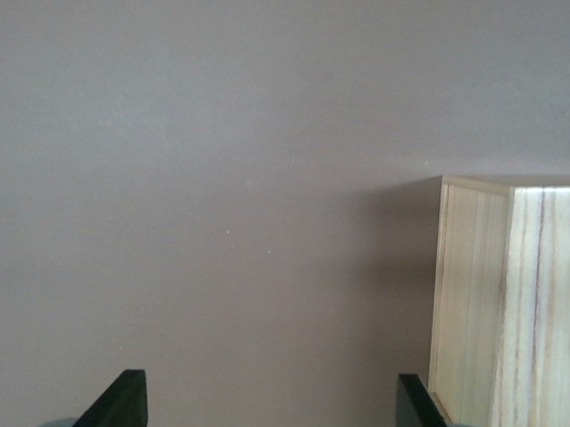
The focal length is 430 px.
Prompt: What is the direct line distance between the surface at (x=165, y=222) and the surface at (x=257, y=269) (cm)? Just the number.
Response: 15.2

Prompt: What is the direct line distance between the surface at (x=381, y=221) and the surface at (x=57, y=302) (cm)? Just the number.
Response: 50.7

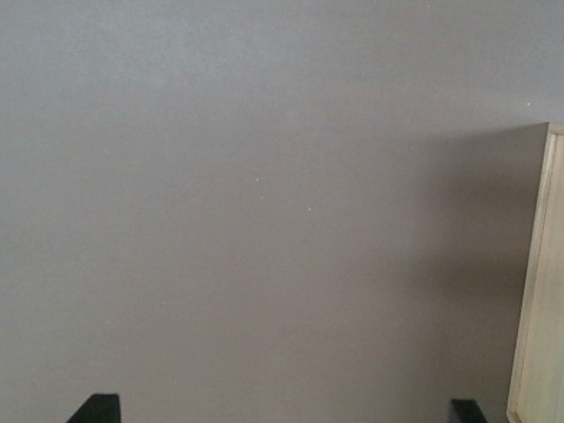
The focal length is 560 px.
Prompt: What is the direct line distance between the surface at (x=546, y=161) and the surface at (x=465, y=6) (cm)? Just the number.
Response: 18.4

Prompt: What is the direct line distance between the surface at (x=360, y=198) and the surface at (x=346, y=198) (cm)? Just the number.
Response: 1.6

